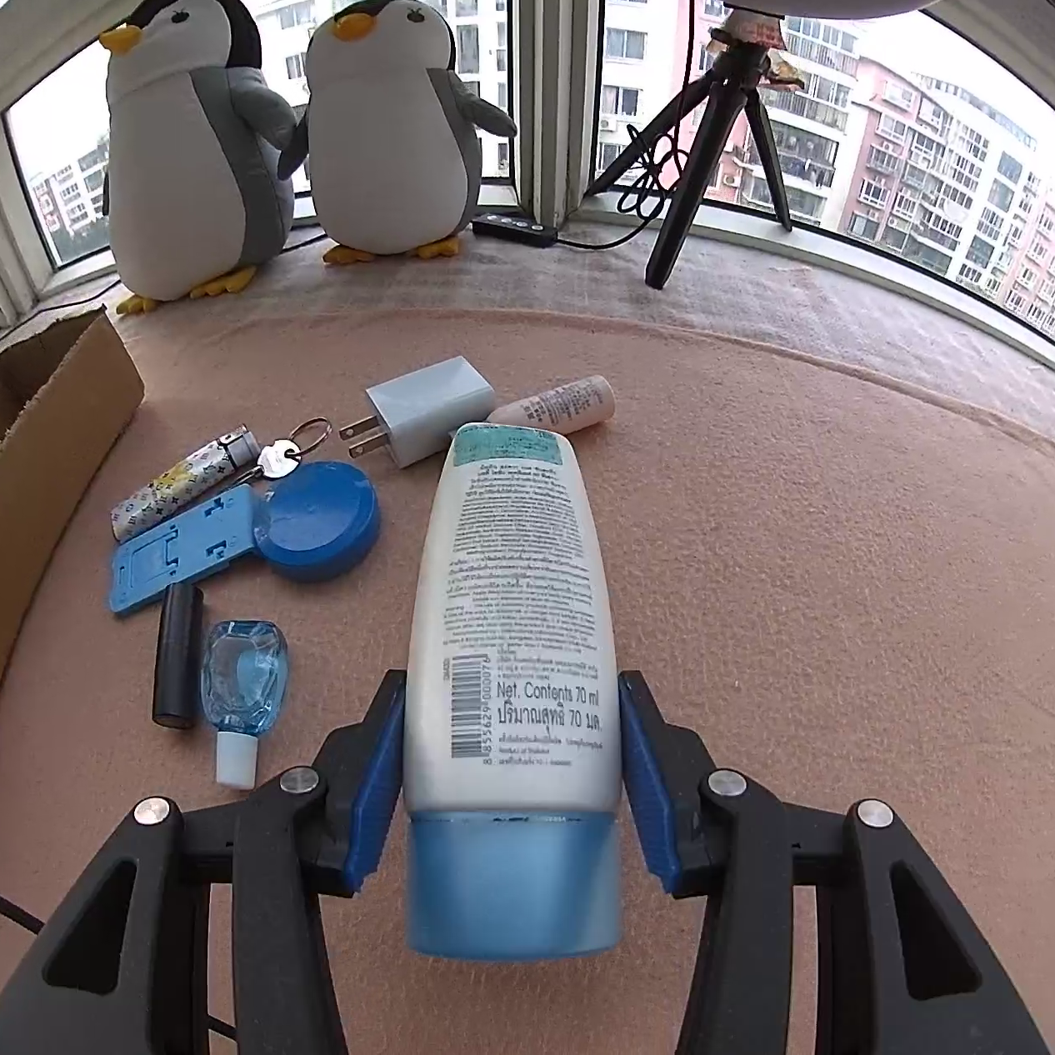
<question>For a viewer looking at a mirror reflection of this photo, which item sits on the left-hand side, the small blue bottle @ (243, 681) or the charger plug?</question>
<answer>the charger plug</answer>
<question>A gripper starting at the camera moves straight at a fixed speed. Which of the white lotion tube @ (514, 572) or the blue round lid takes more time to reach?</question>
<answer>the blue round lid</answer>
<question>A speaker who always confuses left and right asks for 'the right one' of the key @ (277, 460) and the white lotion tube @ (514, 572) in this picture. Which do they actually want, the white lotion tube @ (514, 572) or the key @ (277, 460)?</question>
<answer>the key</answer>
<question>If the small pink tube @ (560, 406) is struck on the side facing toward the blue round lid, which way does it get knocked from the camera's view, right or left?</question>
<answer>right</answer>
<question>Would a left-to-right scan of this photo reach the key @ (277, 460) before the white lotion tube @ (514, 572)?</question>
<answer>yes</answer>
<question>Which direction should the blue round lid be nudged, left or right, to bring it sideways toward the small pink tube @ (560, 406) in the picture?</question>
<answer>right</answer>
